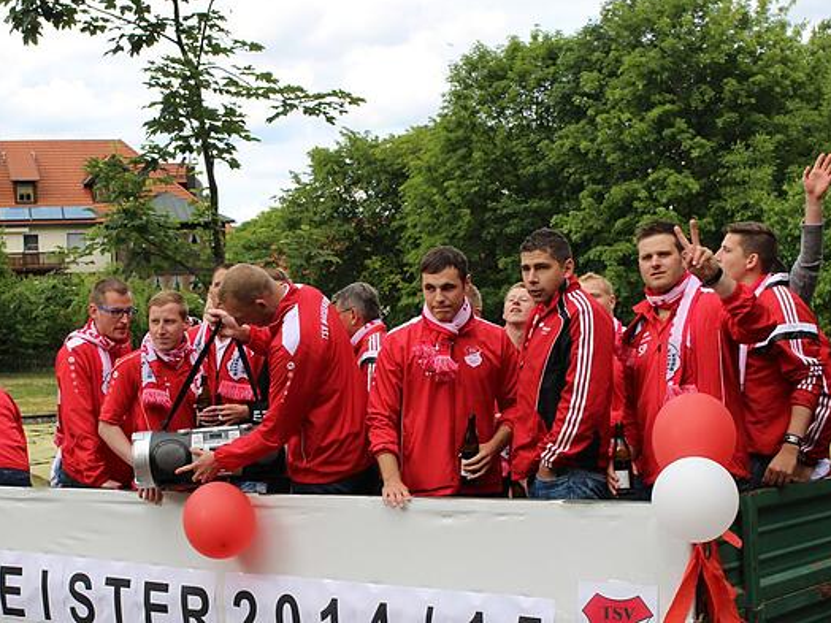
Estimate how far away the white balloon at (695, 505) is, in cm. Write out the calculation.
Endpoints: (650, 501), (739, 501)
Real span ~ 29.5 cm
Span in the image = 739 - 650 = 89 px
Focal length ~ 1240 px
Distance from the camera = focal length * real span / span in the image = 1240 * 29.5 / 89 = 411.0 cm
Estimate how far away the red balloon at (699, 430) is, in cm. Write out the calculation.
Endpoints: (651, 430), (736, 430)
Real span ~ 30.0 cm
Span in the image = 736 - 651 = 85 px
Distance from the camera = focal length * real span / span in the image = 1240 * 30.0 / 85 = 437.6 cm
